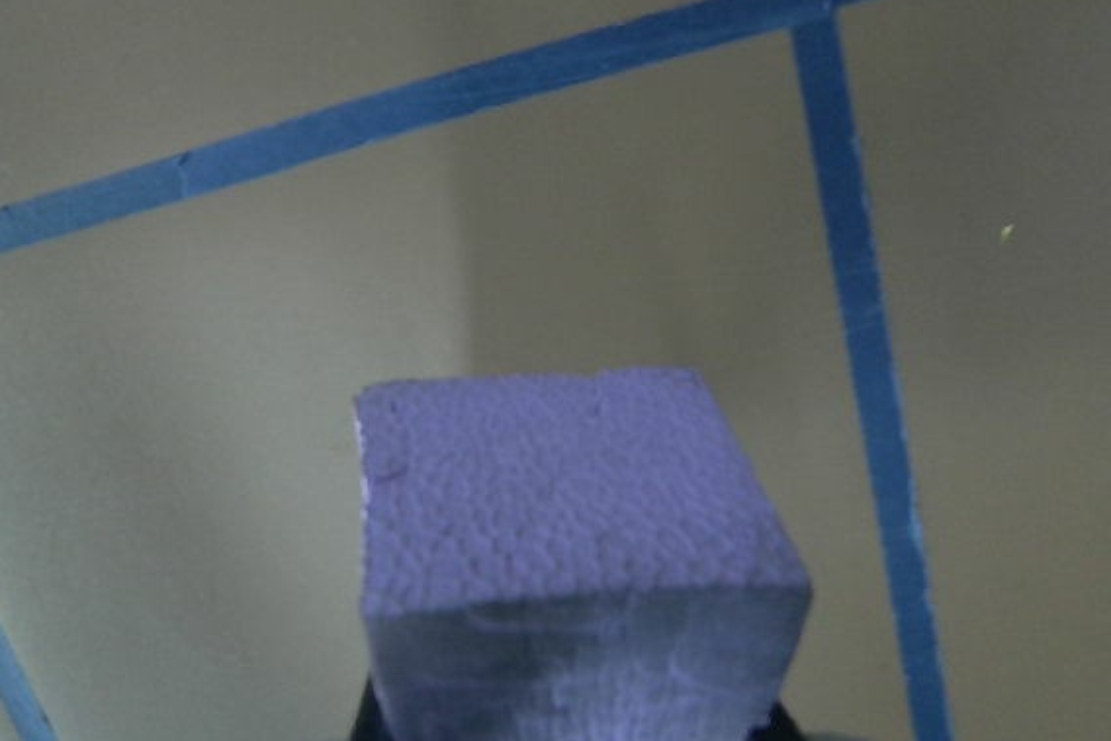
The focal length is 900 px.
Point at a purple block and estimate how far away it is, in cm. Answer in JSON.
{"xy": [587, 589], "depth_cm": 11.7}
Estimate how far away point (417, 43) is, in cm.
19.4
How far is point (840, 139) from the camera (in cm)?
19.6
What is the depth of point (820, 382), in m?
0.214
